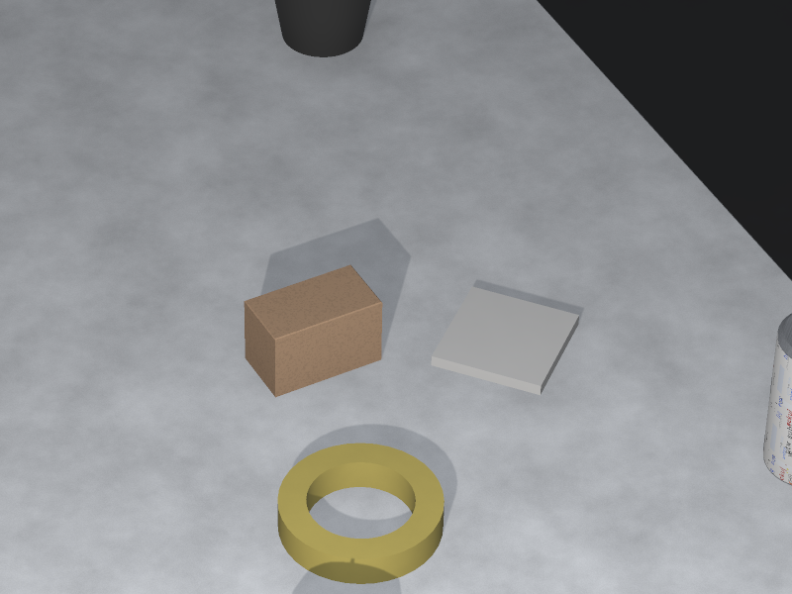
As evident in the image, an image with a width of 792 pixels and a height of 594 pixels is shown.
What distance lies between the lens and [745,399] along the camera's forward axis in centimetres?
247.0

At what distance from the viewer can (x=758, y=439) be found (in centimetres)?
243.8

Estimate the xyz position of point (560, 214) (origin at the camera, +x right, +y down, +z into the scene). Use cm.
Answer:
(12.8, -6.4, 262.8)

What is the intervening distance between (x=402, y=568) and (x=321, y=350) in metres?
0.208

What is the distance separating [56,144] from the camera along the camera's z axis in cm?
268.4

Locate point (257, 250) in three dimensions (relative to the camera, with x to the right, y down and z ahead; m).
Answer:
(-0.106, -0.035, 2.589)

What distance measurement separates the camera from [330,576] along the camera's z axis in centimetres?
232.2

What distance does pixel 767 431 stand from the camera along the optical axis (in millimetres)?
2396

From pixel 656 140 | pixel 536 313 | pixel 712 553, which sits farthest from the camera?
pixel 656 140

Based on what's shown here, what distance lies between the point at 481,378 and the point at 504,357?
23mm

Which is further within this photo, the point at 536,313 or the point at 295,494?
the point at 536,313

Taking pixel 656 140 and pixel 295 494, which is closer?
pixel 295 494

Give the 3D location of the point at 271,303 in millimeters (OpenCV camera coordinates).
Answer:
(-90, 5, 2455)

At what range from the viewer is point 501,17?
2.824m

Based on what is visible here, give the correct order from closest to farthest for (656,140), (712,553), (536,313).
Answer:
1. (712,553)
2. (536,313)
3. (656,140)

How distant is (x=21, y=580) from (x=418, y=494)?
0.280 meters

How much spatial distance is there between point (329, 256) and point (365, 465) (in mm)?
255

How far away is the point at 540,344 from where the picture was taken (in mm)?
2499

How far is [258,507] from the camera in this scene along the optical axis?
93.56 inches

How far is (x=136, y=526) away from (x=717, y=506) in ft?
1.339

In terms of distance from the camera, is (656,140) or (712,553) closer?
(712,553)

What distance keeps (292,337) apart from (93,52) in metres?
0.448

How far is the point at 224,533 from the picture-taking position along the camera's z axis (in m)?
2.356
